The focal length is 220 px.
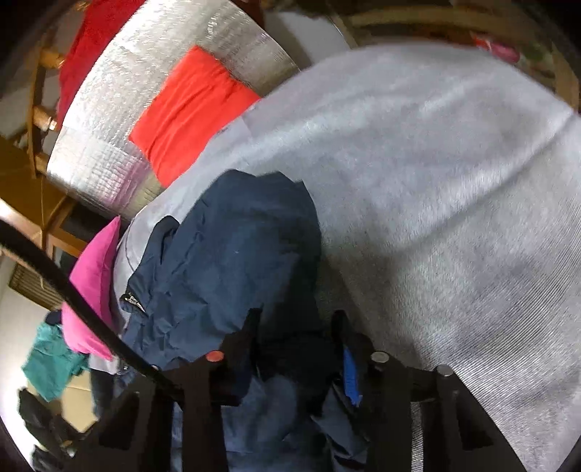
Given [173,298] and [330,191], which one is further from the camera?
[173,298]

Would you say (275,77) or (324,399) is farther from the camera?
(275,77)

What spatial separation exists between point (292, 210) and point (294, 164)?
8.4cm

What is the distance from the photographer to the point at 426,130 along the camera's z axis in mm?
133

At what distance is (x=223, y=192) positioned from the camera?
186mm

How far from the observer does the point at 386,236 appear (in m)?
0.128

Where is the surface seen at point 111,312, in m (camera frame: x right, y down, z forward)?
(-0.510, 0.158, 0.451)

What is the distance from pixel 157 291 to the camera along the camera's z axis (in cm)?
24.9

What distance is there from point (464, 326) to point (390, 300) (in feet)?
0.149

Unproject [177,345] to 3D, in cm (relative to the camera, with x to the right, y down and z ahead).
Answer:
(-10.2, 7.9, 16.5)

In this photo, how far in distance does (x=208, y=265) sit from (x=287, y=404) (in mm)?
131

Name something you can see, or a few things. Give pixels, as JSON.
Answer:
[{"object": "black cable", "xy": [73, 298]}]

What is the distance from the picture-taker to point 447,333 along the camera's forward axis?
87mm

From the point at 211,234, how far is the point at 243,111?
0.461 metres

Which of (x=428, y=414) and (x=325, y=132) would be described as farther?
(x=325, y=132)

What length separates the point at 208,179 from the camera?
1.091 feet

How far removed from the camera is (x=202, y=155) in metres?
0.465

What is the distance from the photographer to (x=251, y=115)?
396 mm
